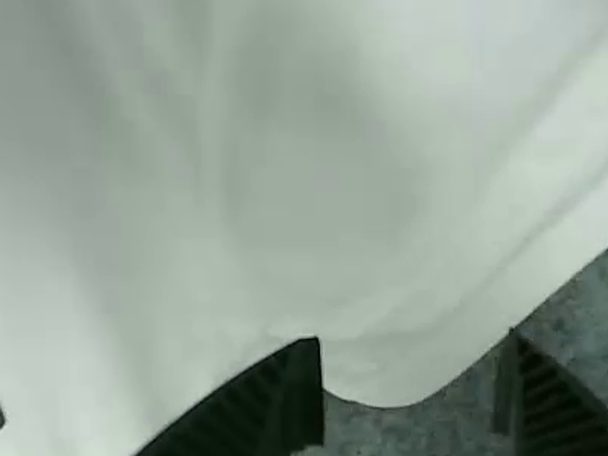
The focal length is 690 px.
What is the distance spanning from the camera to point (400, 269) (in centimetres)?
16.1

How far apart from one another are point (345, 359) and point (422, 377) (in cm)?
2.1

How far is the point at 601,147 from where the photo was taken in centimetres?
14.3

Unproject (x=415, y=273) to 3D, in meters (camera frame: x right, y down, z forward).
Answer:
(0.026, 0.011, 0.162)

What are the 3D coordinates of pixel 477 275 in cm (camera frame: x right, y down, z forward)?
(4.1, 1.1, 16.1)

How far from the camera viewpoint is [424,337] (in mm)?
171

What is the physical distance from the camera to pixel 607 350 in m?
0.172

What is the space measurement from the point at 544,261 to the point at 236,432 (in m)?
0.087

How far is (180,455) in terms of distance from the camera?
0.333ft

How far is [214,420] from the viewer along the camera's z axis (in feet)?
0.358

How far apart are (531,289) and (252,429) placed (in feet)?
0.277

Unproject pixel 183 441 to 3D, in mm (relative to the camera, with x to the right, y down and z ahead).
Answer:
(-18, 32, 104)

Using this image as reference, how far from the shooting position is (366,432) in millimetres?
187

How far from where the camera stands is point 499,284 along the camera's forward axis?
16.2 cm

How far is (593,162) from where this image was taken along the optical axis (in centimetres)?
14.5
